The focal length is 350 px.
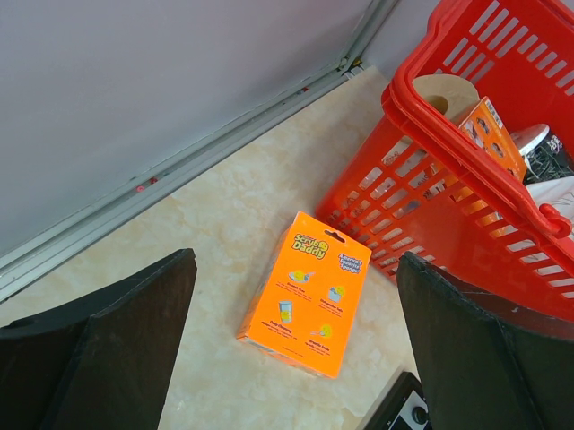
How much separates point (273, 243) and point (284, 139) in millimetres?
155

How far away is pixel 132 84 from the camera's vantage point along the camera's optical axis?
314 millimetres

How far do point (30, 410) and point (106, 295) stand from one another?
35 mm

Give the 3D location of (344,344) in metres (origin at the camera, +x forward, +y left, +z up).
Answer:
(0.360, -0.055, -0.133)

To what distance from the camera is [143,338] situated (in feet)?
0.337

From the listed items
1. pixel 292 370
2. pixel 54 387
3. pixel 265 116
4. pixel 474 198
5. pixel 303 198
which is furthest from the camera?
pixel 265 116

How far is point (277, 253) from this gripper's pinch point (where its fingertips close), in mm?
235

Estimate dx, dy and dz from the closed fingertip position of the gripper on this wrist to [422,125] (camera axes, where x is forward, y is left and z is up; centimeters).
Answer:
(8.7, -8.8, 8.0)

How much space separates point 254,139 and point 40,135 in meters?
0.250

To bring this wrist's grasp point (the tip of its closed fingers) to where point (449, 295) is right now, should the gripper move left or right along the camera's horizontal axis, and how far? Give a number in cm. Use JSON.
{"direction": "right", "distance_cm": 4.2}

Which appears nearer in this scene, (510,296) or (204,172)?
(510,296)

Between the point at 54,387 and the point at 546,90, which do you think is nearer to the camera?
the point at 54,387

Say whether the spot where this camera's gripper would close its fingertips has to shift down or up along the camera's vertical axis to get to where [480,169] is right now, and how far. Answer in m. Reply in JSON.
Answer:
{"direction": "up", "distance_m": 0.050}

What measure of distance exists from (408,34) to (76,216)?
556mm

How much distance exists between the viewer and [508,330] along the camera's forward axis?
0.068 m

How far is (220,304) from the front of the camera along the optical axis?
37.3cm

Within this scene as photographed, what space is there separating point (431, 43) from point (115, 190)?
1.237 feet

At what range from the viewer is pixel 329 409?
372 millimetres

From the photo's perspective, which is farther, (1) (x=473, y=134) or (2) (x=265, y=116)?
(2) (x=265, y=116)

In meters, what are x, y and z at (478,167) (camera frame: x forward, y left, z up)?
(0.237, -0.127, 0.032)

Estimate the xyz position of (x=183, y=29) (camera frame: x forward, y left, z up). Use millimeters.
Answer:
(307, 96, 165)

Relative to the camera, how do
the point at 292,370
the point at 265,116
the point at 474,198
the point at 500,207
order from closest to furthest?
the point at 500,207 < the point at 474,198 < the point at 292,370 < the point at 265,116

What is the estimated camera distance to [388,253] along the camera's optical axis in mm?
409

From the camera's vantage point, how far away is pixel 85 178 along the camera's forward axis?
0.369m

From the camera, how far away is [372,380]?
1.317ft

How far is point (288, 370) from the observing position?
14.65 inches
